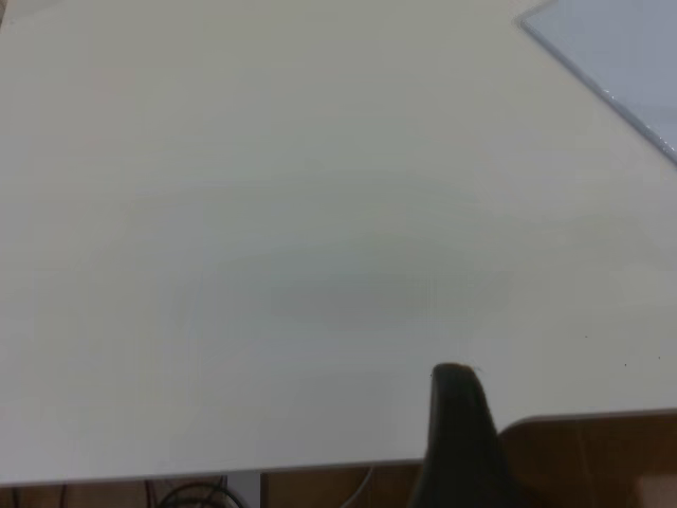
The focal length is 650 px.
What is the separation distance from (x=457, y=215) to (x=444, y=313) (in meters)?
0.087

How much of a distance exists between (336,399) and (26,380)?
223mm

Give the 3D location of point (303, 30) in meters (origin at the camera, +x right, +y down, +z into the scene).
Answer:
(-0.040, -0.219, 0.616)

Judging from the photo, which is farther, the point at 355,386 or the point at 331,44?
the point at 331,44

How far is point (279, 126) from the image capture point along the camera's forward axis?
1.863ft

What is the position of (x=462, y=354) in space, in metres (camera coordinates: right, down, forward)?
(0.086, 0.068, 0.475)

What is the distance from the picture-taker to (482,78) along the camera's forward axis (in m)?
0.587

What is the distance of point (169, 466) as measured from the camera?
0.441m

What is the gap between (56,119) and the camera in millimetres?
575

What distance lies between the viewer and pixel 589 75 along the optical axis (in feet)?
1.920

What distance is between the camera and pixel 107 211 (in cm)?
53.2

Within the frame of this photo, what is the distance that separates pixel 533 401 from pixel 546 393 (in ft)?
0.038

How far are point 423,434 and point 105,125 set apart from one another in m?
0.542

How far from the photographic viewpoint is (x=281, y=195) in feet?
1.761

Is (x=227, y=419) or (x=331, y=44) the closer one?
(x=227, y=419)

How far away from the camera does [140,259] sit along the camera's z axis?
1.680 ft

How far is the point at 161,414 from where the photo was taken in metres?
0.458

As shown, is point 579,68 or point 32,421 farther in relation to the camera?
point 579,68

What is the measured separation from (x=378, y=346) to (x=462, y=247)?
0.352ft

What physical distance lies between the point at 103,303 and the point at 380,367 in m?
0.216

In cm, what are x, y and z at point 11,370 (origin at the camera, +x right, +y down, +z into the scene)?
(-24.1, 7.9, 47.3)
